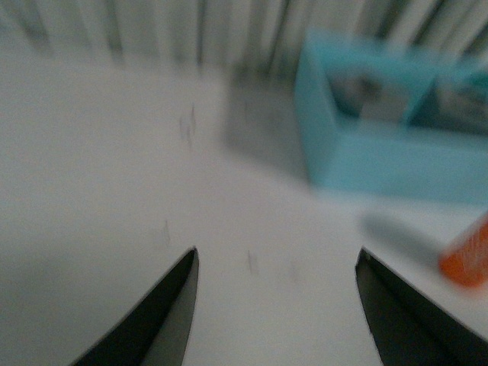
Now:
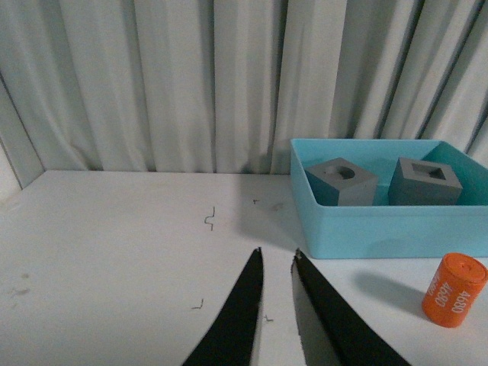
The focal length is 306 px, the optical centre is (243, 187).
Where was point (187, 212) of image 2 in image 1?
[158, 111]
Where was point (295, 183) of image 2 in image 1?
[302, 90]
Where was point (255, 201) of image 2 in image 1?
[247, 108]
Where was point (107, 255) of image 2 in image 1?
[44, 153]
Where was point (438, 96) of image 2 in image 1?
out of view
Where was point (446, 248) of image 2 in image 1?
[476, 192]
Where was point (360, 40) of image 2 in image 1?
out of view
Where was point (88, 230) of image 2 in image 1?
[20, 118]
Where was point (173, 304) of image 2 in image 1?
[129, 227]
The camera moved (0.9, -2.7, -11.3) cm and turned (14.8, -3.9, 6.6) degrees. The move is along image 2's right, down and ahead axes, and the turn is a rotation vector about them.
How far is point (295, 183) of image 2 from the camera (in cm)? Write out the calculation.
Same point in image 1: (302, 90)
Lens distortion: small
Corrected for the turn = (302, 90) rotated by (-14.8, 3.9, -6.6) degrees = (314, 164)
Disparity in x = 314 − 295 = 19 px
Pixels from centre = 314 − 243 = 71 px
Depth = (focal length × move right − pixels from centre × move ahead) ÷ disparity = (306 × 0.9 − 71 × (-11.3)) ÷ 19 = (275.4 − (-802.3)) ÷ 19 = 1077.7 ÷ 19 = 56.7 cm
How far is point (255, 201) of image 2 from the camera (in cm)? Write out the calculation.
Same point in image 1: (247, 108)
Lens distortion: small
Corrected for the turn = (247, 108) rotated by (-14.8, 3.9, -6.6) degrees = (263, 187)
Disparity in y = 187 − 201 = -14 px
Pixels from centre = 187 − 187 = 0 px
Depth = (focal length × move down − pixels from centre × move ahead) ÷ disparity = (306 × (-2.7) − 0 × (-11.3)) ÷ (-14) = (-826.2 − 0) ÷ (-14) = -826.2 ÷ (-14) = 59.0 cm
